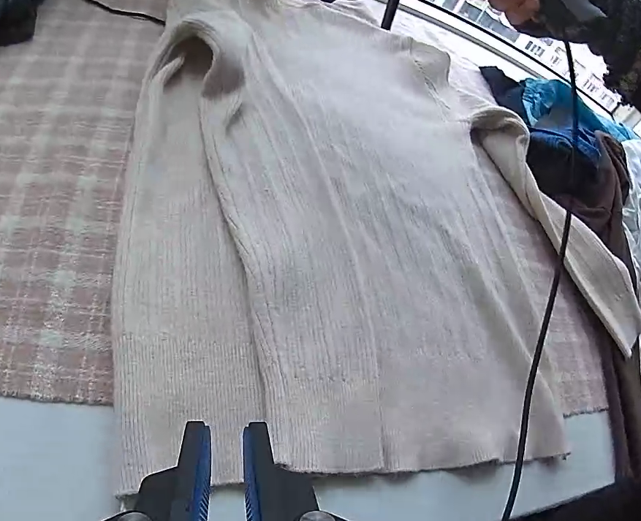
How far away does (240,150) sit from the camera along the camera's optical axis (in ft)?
1.115

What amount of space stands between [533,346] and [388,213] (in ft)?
0.541

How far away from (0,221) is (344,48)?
17.49 inches

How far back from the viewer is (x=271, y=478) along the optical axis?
0.296 feet

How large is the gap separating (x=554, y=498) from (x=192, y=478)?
32.7cm

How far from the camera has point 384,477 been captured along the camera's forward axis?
24.1 cm

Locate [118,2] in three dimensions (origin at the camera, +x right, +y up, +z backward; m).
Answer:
(-0.213, 0.308, -0.420)

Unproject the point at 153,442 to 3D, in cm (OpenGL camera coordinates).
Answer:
(-8.2, -9.1, -20.1)

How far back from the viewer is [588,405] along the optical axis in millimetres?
360

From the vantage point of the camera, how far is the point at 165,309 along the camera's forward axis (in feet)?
0.800

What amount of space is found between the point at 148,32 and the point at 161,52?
0.071m

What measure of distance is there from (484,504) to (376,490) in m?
0.089

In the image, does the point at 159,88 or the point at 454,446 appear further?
the point at 159,88

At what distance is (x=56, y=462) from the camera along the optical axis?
0.174m

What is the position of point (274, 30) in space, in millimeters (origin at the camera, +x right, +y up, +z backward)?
(-42, 274, -483)

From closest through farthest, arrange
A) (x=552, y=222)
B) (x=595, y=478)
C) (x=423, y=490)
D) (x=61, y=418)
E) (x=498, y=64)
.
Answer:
1. (x=61, y=418)
2. (x=423, y=490)
3. (x=595, y=478)
4. (x=552, y=222)
5. (x=498, y=64)

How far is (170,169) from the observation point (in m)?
0.304

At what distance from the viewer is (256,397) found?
237 mm

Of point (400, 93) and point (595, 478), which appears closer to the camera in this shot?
point (595, 478)

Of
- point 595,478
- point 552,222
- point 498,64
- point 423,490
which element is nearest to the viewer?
point 423,490

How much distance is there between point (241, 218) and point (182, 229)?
0.042 meters

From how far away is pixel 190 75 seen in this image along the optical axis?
37.0 centimetres

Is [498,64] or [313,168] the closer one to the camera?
[313,168]
